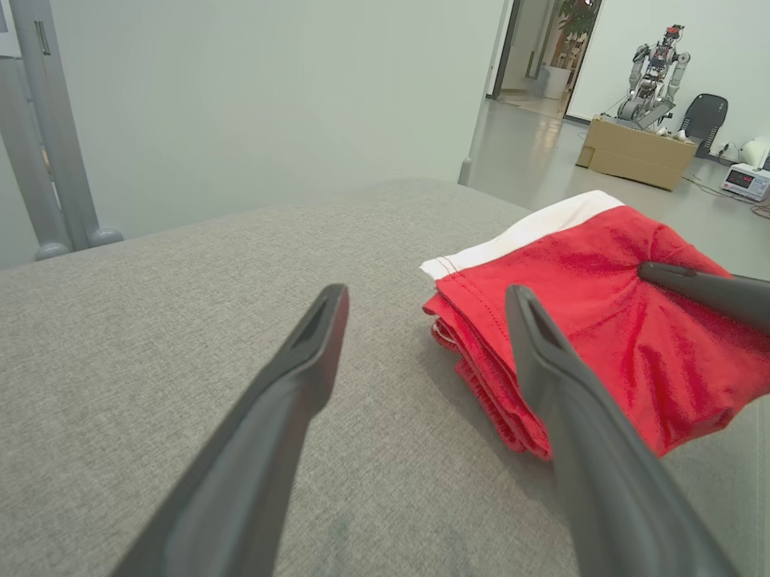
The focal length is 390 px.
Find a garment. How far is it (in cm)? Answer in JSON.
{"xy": [682, 363], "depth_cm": 19.5}
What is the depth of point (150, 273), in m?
0.274
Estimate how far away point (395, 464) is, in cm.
18.3
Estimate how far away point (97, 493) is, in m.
0.146
